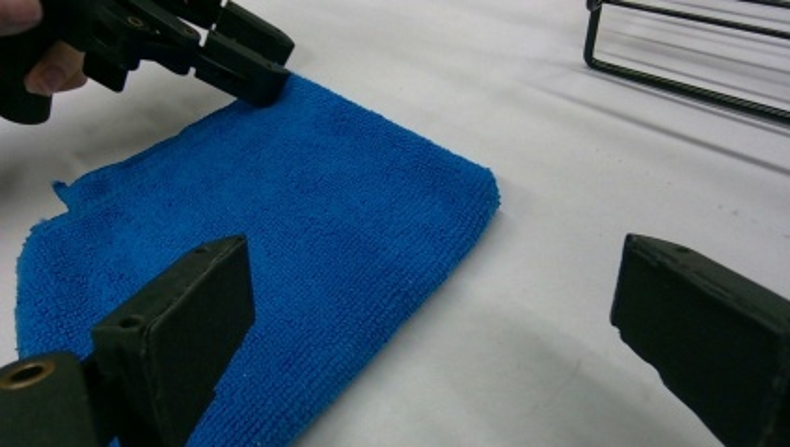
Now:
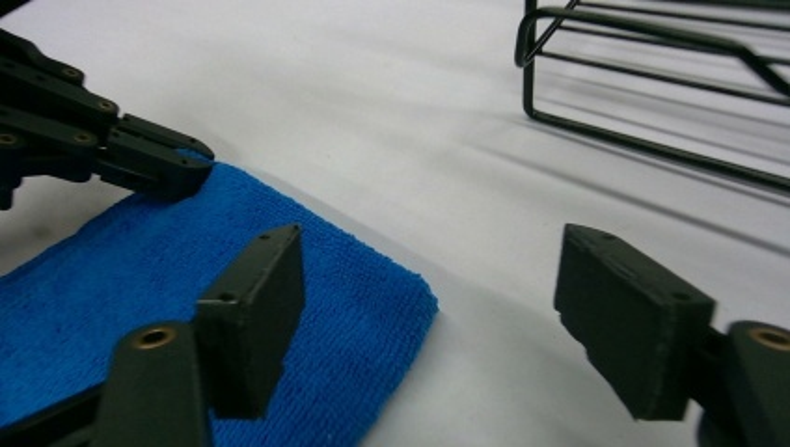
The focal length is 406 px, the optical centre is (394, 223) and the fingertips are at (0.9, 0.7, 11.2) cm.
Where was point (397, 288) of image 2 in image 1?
[470, 178]
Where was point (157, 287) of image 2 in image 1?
[255, 176]
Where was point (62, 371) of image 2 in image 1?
[178, 231]
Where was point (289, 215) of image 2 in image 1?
[373, 123]
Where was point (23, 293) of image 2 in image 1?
[136, 176]
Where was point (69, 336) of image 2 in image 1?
[180, 208]
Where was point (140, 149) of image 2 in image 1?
[234, 49]
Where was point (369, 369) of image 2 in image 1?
[444, 237]
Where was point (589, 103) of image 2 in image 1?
[646, 57]
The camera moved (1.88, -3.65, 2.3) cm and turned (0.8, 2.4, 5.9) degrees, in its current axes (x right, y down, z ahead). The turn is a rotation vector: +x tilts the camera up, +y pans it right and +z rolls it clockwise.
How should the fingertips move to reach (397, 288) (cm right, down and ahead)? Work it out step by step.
In image 1: (470, 178)
Lens distortion: small
Corrected for the turn = (470, 178) rotated by (-0.8, -2.4, -5.9) degrees = (448, 177)
Shift in y = 177 - 288 = -111 px
Pixels from centre = 177 - 223 = -46 px
Depth = (focal length * move down - pixels from centre * move ahead) / shift = (406 * (-3.65) - (-46) * 2.3) / (-111) = (-1481.9 - (-105.8)) / (-111) = -1376.1 / (-111) = 12.4 cm
Right of the camera = (x - centre x) * depth / focal length = (397 - 394) * 12.4 / 406 = 0.1 cm
Down from the camera = (y - centre y) * depth / focal length = (288 - 223) * 12.4 / 406 = 2.0 cm
From the fingertips = (right, down, depth) - fingertips = (0.1, 2.0, 12.4) - (0.9, 0.7, 11.2) = (-0.8, 1.3, 1.2) cm
Between the fingers? maybe
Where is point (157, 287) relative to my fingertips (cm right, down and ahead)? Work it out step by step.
In image 1: (255, 176)
Lens distortion: small
Corrected for the turn = (255, 176) rotated by (-0.8, -2.4, -5.9) degrees = (232, 197)
Shift in y = 197 - 287 = -90 px
Pixels from centre = 197 - 223 = -26 px
Depth = (focal length * move down - pixels from centre * move ahead) / shift = (406 * (-3.65) - (-26) * 2.3) / (-90) = (-1481.9 - (-59.8)) / (-90) = -1422.1 / (-90) = 15.8 cm
Right of the camera = (x - centre x) * depth / focal length = (157 - 394) * 15.8 / 406 = -9.2 cm
Down from the camera = (y - centre y) * depth / focal length = (287 - 223) * 15.8 / 406 = 2.5 cm
From the fingertips = (right, down, depth) - fingertips = (-9.2, 2.5, 15.8) - (0.9, 0.7, 11.2) = (-10.1, 1.8, 4.6) cm
Between the fingers? no
